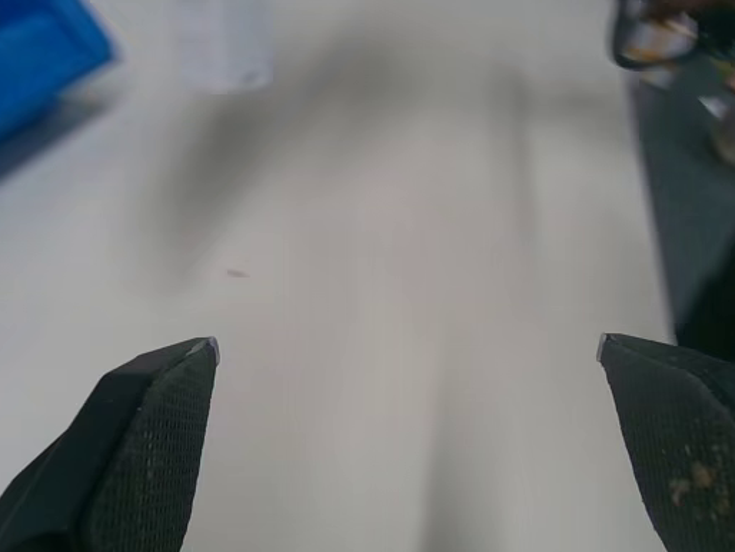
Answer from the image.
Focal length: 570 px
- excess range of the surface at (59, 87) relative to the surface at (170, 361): 0.146 metres
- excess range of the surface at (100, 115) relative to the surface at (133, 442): 0.188 metres
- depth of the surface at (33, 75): 0.217 metres
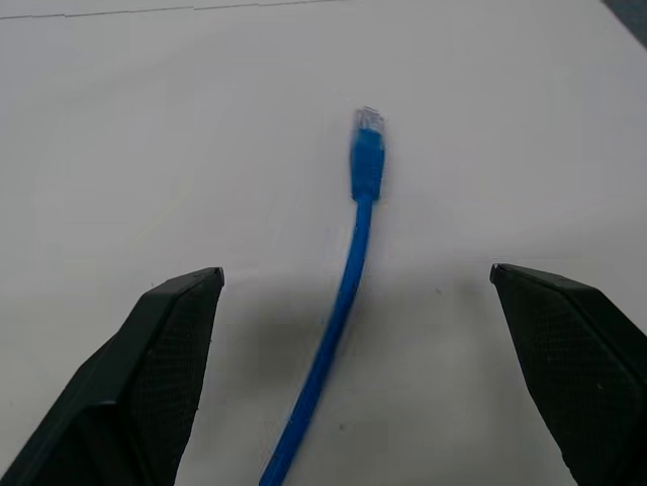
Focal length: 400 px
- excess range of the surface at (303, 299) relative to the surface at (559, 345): 0.059 metres
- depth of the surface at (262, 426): 0.115 metres
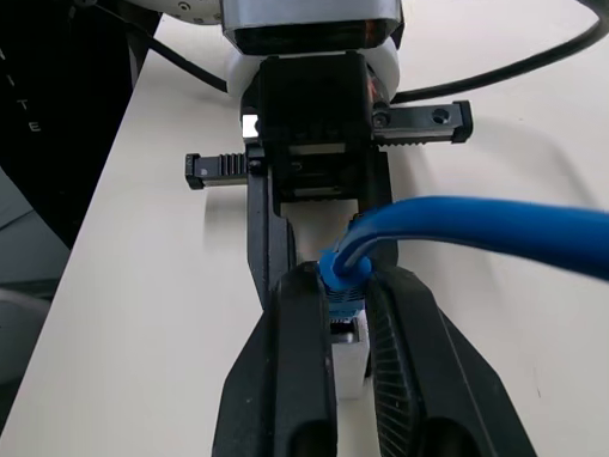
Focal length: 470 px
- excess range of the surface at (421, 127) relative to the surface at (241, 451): 0.092 metres
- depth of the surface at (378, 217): 0.068 metres
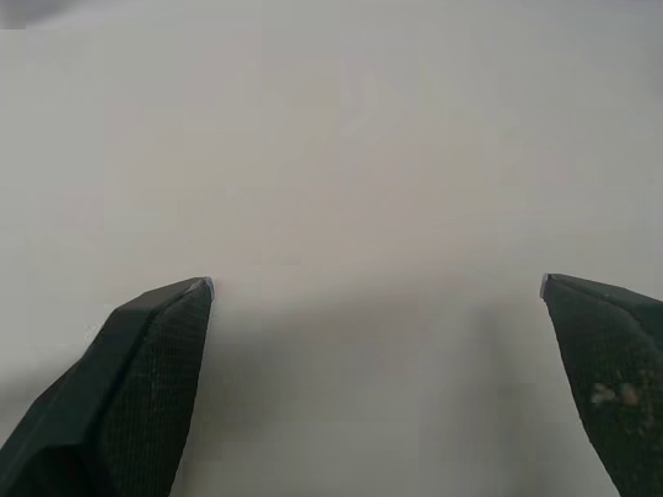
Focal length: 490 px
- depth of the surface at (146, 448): 0.070 metres
